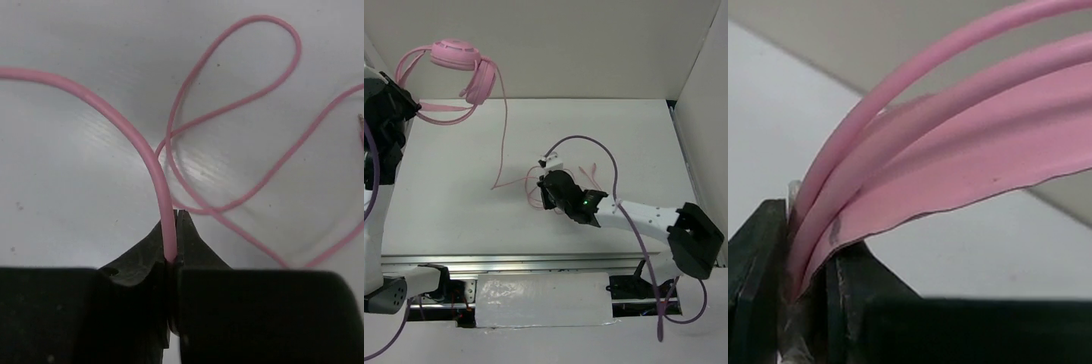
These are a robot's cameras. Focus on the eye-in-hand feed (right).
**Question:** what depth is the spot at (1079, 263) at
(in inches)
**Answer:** 32.9 inches

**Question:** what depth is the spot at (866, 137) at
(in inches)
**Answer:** 4.7 inches

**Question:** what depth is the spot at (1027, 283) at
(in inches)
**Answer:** 30.5 inches

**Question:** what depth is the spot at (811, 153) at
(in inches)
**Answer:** 27.4 inches

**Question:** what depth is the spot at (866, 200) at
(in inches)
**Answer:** 4.5 inches

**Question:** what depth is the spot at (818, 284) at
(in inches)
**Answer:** 4.6 inches

